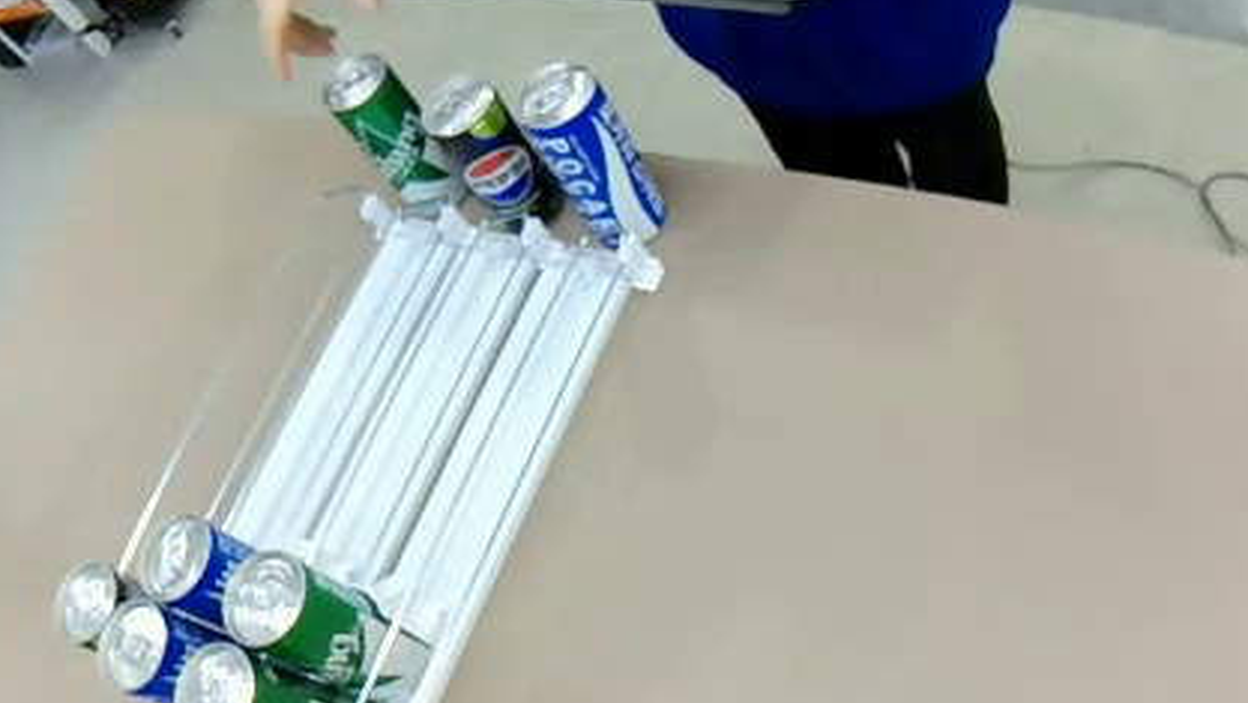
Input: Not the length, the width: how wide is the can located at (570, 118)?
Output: about 0.051 m
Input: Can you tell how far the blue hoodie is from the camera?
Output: about 0.857 m
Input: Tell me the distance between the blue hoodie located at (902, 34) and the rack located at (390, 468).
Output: about 0.556 m
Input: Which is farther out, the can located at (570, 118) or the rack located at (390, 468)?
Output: the rack
